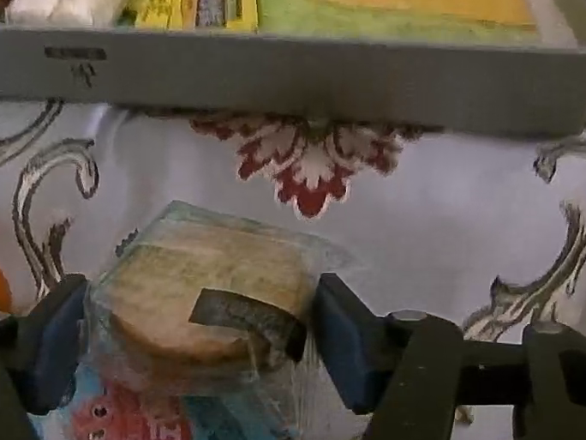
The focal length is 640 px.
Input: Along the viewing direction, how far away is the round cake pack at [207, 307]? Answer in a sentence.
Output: The round cake pack at [207, 307] has a depth from the camera of 12.6 centimeters.
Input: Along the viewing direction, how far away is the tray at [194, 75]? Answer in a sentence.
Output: The tray at [194, 75] has a depth from the camera of 21.6 centimeters.
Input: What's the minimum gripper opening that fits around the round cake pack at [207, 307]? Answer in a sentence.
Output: The width across the round cake pack at [207, 307] works out to 4.6 centimeters.
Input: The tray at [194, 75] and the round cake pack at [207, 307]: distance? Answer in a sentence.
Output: Going straight from the tray at [194, 75] to the round cake pack at [207, 307] covers 10.5 centimeters.
